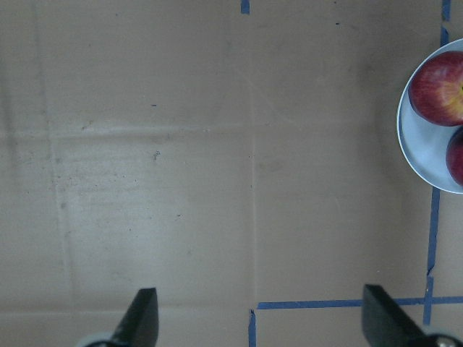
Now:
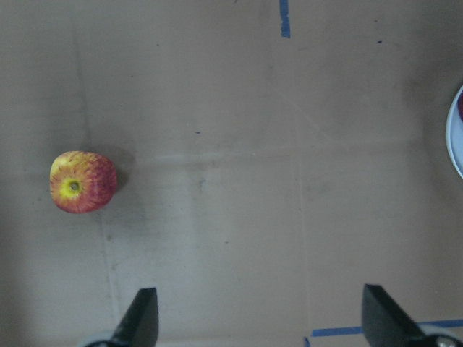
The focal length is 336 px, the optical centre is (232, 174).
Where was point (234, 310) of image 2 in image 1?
[184, 281]
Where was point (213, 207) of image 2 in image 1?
[167, 180]
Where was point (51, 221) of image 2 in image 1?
[6, 186]
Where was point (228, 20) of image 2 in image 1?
out of view
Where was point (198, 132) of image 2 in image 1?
[154, 105]
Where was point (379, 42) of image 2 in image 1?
[337, 24]
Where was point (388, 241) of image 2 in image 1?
[335, 221]
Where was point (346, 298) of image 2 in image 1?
[293, 275]
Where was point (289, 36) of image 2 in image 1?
[248, 13]
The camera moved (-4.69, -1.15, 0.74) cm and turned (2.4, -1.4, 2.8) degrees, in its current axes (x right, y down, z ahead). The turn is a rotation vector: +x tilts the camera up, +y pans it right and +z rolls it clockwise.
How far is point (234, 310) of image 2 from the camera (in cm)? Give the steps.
Match in image 1: (184, 281)
Lens distortion: small
With the camera's turn undone = (184, 281) rotated by (-2.4, 1.4, -2.8) degrees = (197, 298)
Shift in x = 197 − 234 = -37 px
Pixels from centre = 197 − 232 = -35 px
Depth = (focal length × move right − pixels from centre × move ahead) ÷ shift = (336 × (-4.69) − (-35) × 0.74) ÷ (-37) = (-1575.84 − (-25.9)) ÷ (-37) = -1549.94 ÷ (-37) = 41.9 cm
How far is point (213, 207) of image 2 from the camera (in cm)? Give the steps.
Match in image 1: (167, 180)
Lens distortion: small
With the camera's turn undone = (167, 180) rotated by (-2.4, 1.4, -2.8) degrees = (176, 197)
Shift in x = 176 − 213 = -37 px
Pixels from centre = 176 − 232 = -56 px
Depth = (focal length × move right − pixels from centre × move ahead) ÷ shift = (336 × (-4.69) − (-56) × 0.74) ÷ (-37) = (-1575.84 − (-41.44)) ÷ (-37) = -1534.4 ÷ (-37) = 41.5 cm
